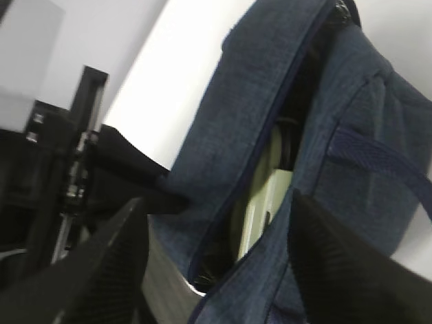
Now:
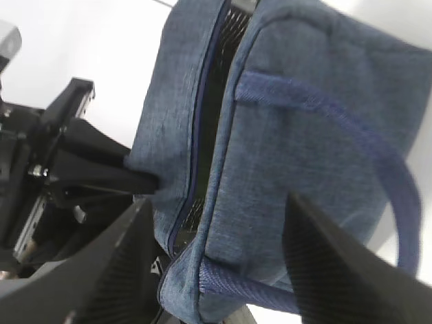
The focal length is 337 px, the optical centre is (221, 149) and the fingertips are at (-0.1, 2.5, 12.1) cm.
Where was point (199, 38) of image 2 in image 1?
[271, 68]
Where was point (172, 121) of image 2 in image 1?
[227, 151]
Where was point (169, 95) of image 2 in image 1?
[228, 124]
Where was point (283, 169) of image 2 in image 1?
[357, 227]
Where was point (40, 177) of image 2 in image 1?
[75, 199]
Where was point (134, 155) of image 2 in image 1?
[174, 178]
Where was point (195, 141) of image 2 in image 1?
[246, 174]
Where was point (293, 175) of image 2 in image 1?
[362, 232]
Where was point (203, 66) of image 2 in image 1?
[274, 101]
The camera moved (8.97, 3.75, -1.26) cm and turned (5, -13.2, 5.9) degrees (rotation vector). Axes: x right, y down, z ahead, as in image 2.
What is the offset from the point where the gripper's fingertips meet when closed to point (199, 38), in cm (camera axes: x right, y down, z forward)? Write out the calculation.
Same point in image 1: (271, 68)
Lens distortion: small
Without the rotation = (271, 68) rotated by (-5, 13.2, -5.9) degrees = (345, 86)
Disparity in x = 345 - 199 = 146 px
Pixels from centre = 345 - 221 = 124 px
Depth = (focal length · move right - pixels from centre · move ahead) / disparity = (337 · 8.97 - 124 · (-1.26)) / 146 = (3022.89 - (-156.24)) / 146 = 3179.13 / 146 = 21.8 cm
Right of the camera = (x - centre x) · depth / focal length = (199 - 221) · 21.8 / 337 = -1.4 cm
Down from the camera = (y - centre y) · depth / focal length = (38 - 149) · 21.8 / 337 = -7.2 cm
Offset = (right, down, depth) - fingertips = (-1.4, -7.2, 21.8) - (-0.1, 2.5, 12.1) = (-1.3, -9.7, 9.7) cm
If I closed now, would that point be between the fingertips? no
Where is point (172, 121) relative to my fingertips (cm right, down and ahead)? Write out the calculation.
Same point in image 1: (227, 151)
Lens distortion: small
Without the rotation = (227, 151) rotated by (-5, 13.2, -5.9) degrees = (308, 176)
Disparity in x = 308 - 172 = 136 px
Pixels from centre = 308 - 221 = 87 px
Depth = (focal length · move right - pixels from centre · move ahead) / disparity = (337 · 8.97 - 87 · (-1.26)) / 136 = (3022.89 - (-109.62)) / 136 = 3132.51 / 136 = 23.0 cm
Right of the camera = (x - centre x) · depth / focal length = (172 - 221) · 23.0 / 337 = -3.3 cm
Down from the camera = (y - centre y) · depth / focal length = (121 - 149) · 23.0 / 337 = -1.9 cm
Offset = (right, down, depth) - fingertips = (-3.3, -1.9, 23.0) - (-0.1, 2.5, 12.1) = (-3.2, -4.4, 10.9) cm
If I closed now, would that point be between the fingertips? no
